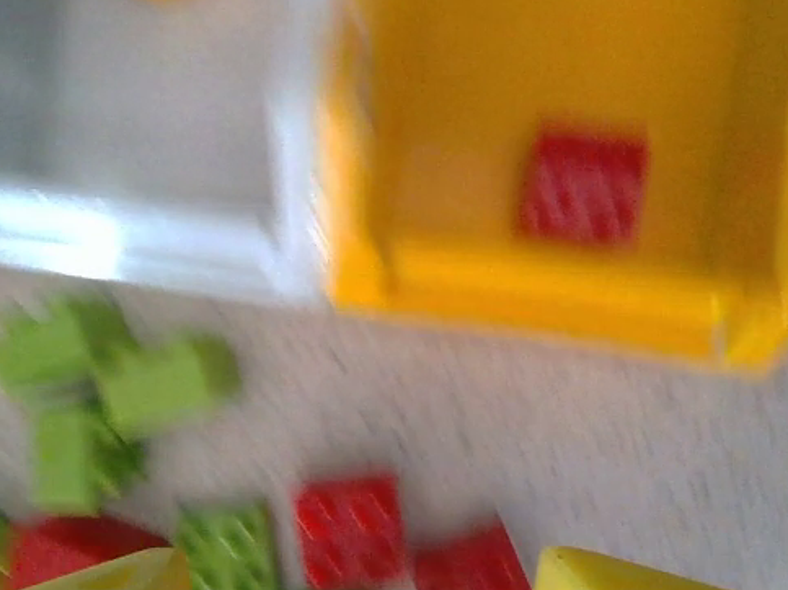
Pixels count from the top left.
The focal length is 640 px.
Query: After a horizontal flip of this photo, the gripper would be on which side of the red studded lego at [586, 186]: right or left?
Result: right
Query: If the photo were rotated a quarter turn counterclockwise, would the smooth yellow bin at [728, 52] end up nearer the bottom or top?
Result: top
